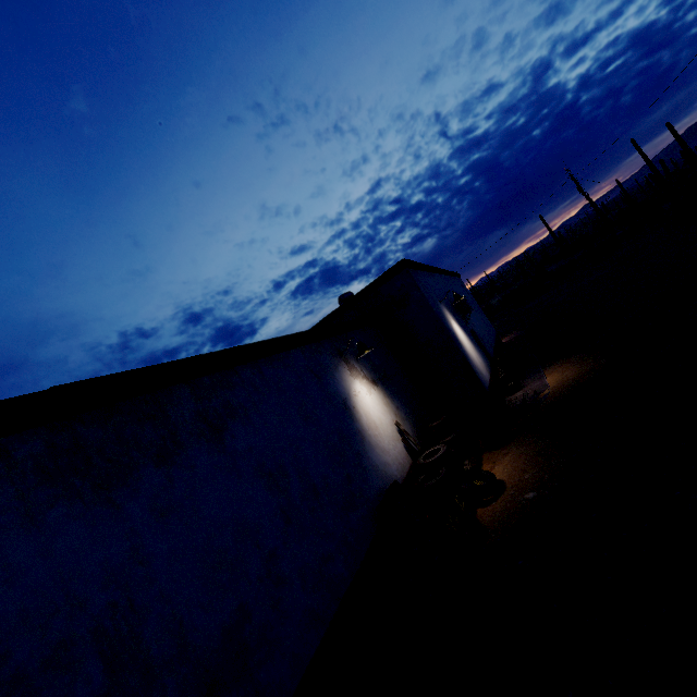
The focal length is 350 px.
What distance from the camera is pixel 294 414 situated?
5270 millimetres

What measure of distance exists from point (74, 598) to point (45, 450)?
110 cm

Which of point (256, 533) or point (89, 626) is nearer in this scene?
point (89, 626)

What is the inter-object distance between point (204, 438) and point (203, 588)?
1.41 meters

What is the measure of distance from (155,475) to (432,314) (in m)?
7.77

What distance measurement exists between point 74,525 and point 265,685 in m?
2.15

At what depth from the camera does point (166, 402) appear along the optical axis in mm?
3744

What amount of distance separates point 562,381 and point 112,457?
9.96 meters

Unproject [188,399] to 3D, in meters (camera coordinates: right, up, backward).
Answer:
(-1.82, -0.58, -3.98)

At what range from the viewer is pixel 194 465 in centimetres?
362

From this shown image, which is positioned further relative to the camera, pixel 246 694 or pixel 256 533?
pixel 256 533

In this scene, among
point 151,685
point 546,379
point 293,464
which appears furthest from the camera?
point 546,379

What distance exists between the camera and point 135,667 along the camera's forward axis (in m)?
2.49

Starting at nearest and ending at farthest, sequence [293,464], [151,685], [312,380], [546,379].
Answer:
1. [151,685]
2. [293,464]
3. [312,380]
4. [546,379]

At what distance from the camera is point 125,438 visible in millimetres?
3240

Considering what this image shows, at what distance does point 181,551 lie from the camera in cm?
311

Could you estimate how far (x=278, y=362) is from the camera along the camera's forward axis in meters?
5.63

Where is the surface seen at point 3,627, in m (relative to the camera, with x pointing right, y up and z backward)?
(-2.11, -1.71, -2.13)

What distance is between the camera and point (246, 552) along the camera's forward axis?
11.7ft

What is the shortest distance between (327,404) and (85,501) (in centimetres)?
374

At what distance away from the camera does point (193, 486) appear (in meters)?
3.50

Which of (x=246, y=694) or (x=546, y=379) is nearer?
(x=246, y=694)

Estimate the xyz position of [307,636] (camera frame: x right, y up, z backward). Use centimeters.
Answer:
(-42, -298, -360)
